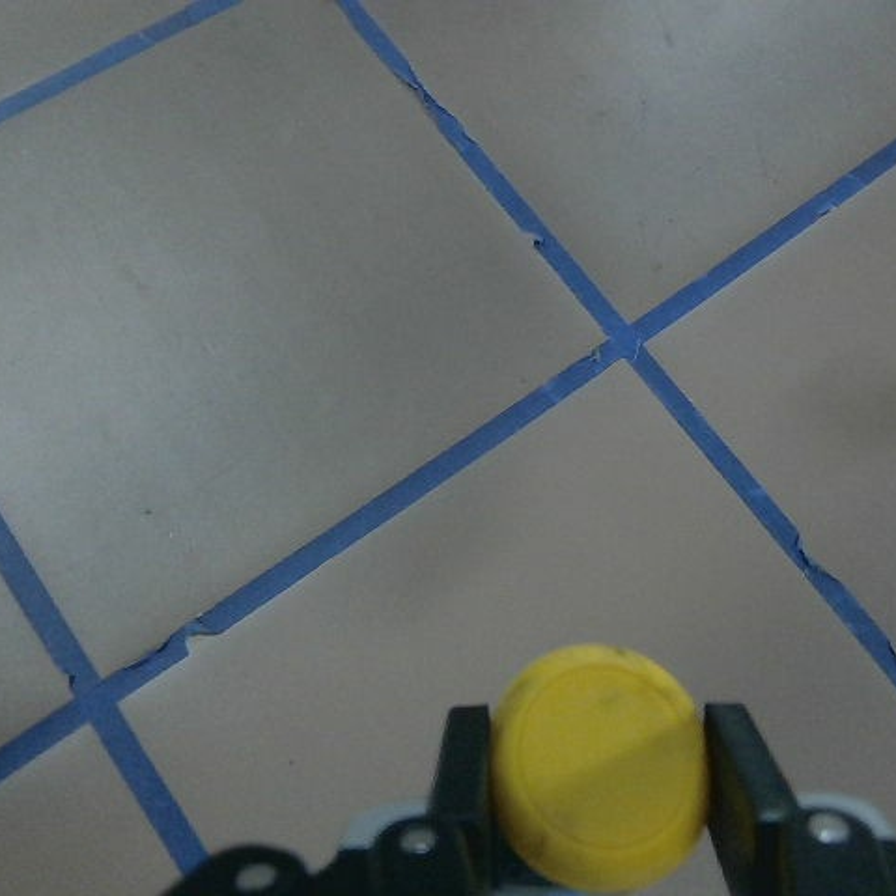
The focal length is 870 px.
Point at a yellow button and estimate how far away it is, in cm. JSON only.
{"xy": [596, 732], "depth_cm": 14.6}
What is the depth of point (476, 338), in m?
0.35
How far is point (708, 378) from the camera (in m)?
0.36
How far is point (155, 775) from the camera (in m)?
0.30
